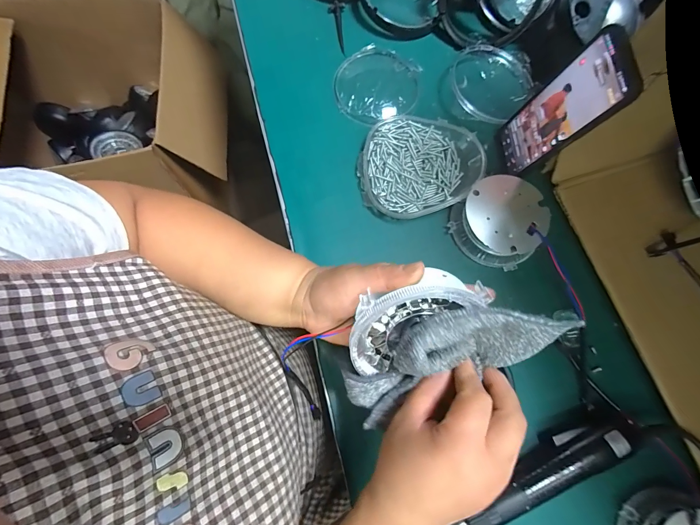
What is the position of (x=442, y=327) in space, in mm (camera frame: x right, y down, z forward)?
(63, 44, 221)

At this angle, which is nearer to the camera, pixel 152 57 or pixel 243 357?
pixel 243 357

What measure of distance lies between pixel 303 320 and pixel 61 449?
17.5 centimetres

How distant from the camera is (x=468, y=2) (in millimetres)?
493

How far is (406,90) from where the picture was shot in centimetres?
46.7

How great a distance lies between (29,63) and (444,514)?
56.83 inches

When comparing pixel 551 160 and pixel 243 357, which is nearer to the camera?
pixel 243 357

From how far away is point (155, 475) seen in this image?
189mm

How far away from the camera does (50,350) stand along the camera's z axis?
0.602 ft

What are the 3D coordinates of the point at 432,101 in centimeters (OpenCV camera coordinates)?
(11.7, -22.8, 46.0)

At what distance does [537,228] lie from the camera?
0.386m

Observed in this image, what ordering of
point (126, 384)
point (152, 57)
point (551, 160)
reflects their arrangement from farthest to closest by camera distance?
point (152, 57), point (551, 160), point (126, 384)

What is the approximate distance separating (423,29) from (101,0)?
0.873 meters

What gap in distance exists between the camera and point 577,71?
331 millimetres

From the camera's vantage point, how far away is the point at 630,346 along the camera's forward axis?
387 millimetres

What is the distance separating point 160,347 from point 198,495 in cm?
10.0

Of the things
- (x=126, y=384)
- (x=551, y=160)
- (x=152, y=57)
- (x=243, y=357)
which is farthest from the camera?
(x=152, y=57)

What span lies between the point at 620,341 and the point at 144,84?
1364 mm

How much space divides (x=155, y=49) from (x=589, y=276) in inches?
47.15

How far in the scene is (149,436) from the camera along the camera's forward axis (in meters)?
0.193

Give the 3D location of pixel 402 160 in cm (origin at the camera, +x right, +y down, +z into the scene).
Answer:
(6.8, -13.3, 42.4)

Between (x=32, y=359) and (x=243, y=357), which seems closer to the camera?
(x=32, y=359)

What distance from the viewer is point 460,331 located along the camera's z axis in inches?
8.71
